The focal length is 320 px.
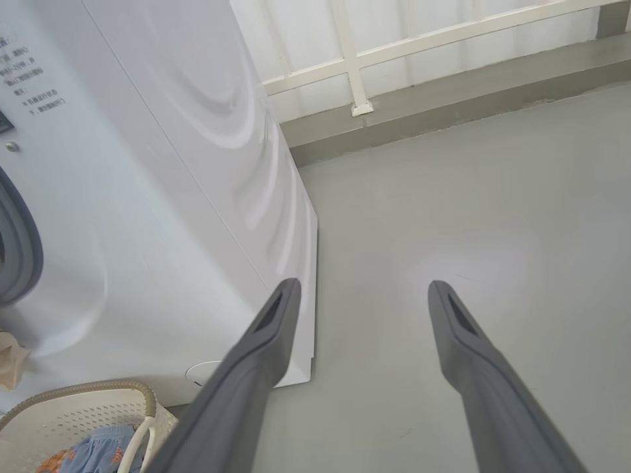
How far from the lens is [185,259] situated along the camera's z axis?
1.053ft

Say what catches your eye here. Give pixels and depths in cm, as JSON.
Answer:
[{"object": "basket", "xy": [75, 388], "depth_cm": 48.7}, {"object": "washing machine", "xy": [150, 196], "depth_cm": 27.6}]

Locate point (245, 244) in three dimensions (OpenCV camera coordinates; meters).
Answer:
(-0.081, 0.010, 0.396)

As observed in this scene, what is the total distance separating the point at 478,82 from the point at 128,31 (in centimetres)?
102.7

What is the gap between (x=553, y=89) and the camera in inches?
34.41

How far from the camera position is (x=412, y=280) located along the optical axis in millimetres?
587

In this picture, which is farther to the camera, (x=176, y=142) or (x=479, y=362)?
(x=176, y=142)

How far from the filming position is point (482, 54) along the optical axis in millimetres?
1039

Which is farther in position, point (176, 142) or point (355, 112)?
point (355, 112)

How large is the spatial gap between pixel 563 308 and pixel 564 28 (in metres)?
1.04

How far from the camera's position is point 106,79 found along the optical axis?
243mm

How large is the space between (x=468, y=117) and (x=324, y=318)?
0.77 m

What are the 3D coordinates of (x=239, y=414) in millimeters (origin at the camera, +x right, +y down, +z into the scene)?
(-15, 35, 66)

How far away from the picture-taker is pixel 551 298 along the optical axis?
46.3 centimetres

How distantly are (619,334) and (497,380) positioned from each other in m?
0.50

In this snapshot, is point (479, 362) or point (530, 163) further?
point (530, 163)

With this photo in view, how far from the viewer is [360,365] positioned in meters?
0.50

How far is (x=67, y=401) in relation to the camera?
499 millimetres
